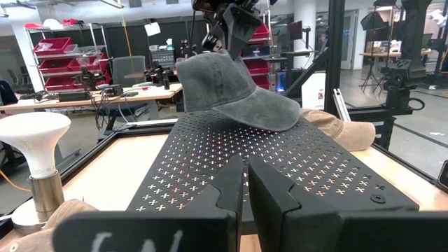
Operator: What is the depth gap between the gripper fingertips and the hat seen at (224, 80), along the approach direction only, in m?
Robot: About 0.214 m.
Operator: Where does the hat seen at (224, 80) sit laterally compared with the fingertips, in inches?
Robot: 0.5 in left.
